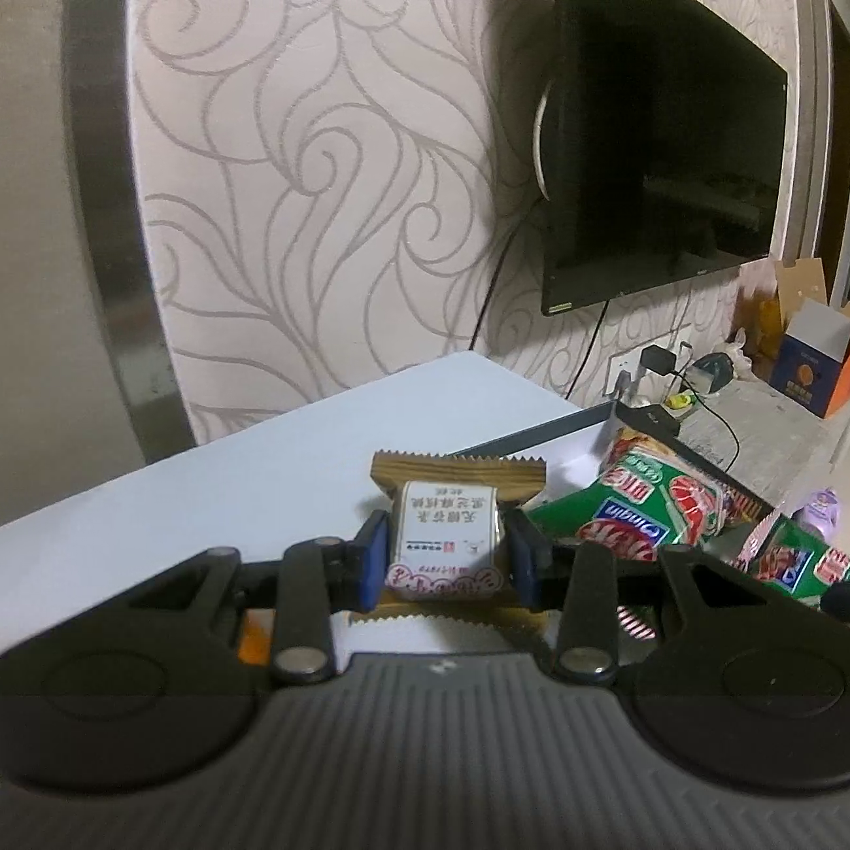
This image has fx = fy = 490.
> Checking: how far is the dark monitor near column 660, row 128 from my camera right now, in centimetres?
60.3 centimetres
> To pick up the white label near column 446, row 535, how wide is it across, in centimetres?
2.8 centimetres
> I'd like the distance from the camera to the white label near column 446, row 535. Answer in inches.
5.3 inches
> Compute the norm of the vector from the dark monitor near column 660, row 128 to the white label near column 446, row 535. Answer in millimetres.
731 millimetres
